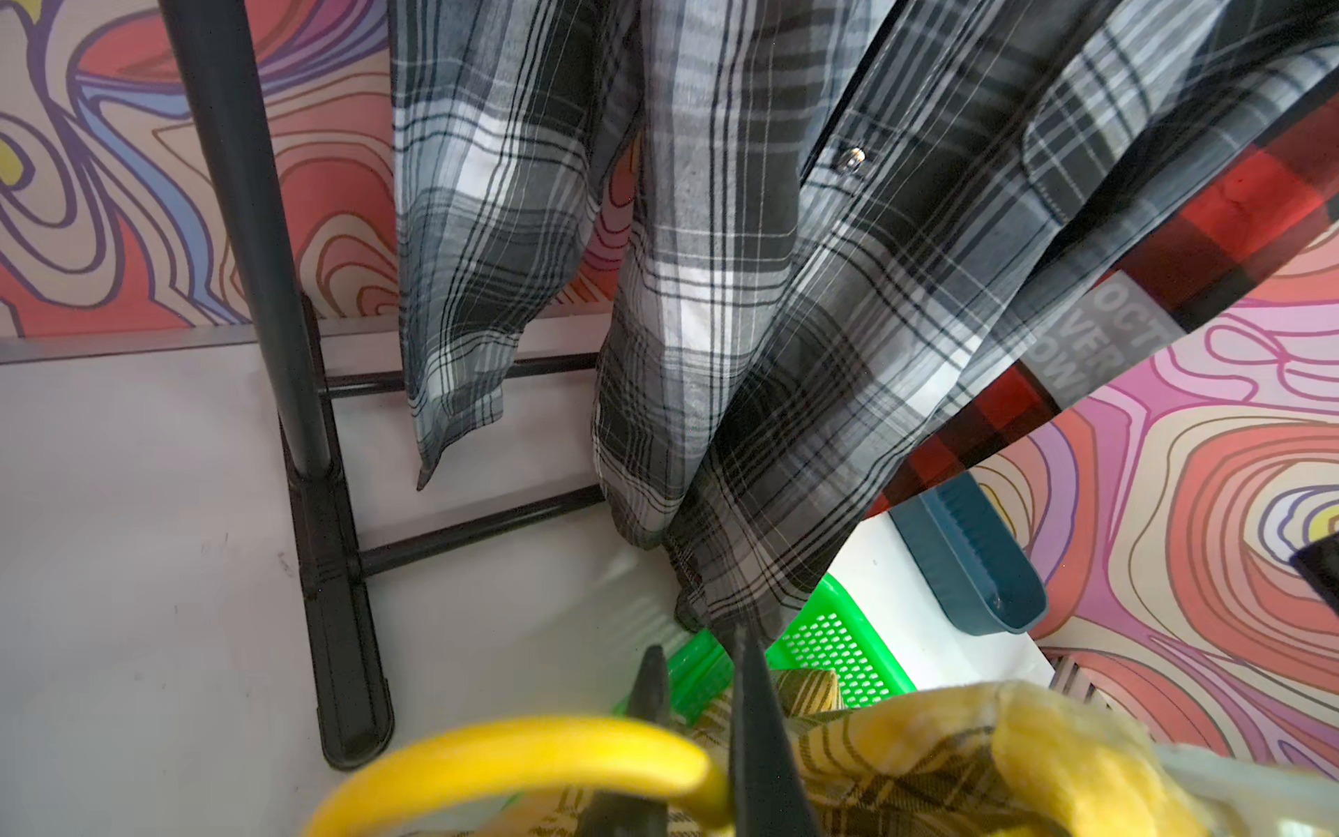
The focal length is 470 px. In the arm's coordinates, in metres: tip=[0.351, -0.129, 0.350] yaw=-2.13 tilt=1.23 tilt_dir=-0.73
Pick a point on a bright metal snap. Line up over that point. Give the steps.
Bright metal snap: pixel (852, 160)
Spot straight below the gripper: (458, 797)
Gap right in the image ≈ 0.076 m
Gap up in the image ≈ 0.215 m
Image right, in the arm's axes = (cos(yaw), sin(yaw)) = (cos(-2.13), sin(-2.13)) = (-0.531, -0.848)
Image up, in the arm's axes = (-sin(yaw), cos(yaw)) = (0.848, -0.531)
Move = gap right × image right + gap up × image up = 0.076 × (-0.531, -0.848) + 0.215 × (0.848, -0.531) = (0.142, -0.179) m
Goal = tip + move = (0.351, -0.129) + (0.142, -0.179) = (0.493, -0.308) m
Distance to move = √(0.142² + (-0.179)²) = 0.228 m
Already lined up (within 0.02 m)? 0.228 ≥ 0.02, so no
